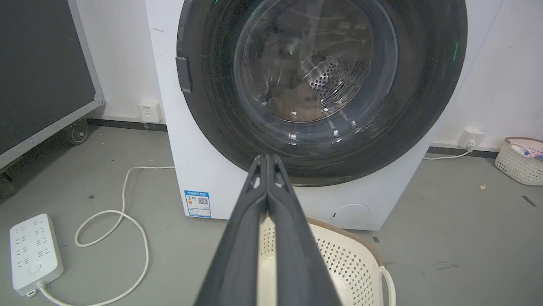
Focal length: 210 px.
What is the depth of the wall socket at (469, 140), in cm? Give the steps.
Physical span ≈ 10.9 cm
Edge pixels: (466, 147), (475, 128)
Span in the image = sqrt((475 - 466)^2 + (147 - 128)^2) = 21 px
Depth = focal length * physical span / span in the image = 210 * 10.9 / 21 = 109.0 cm
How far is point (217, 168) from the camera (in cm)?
53.5
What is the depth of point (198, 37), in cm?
34.9
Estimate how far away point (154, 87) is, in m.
1.000
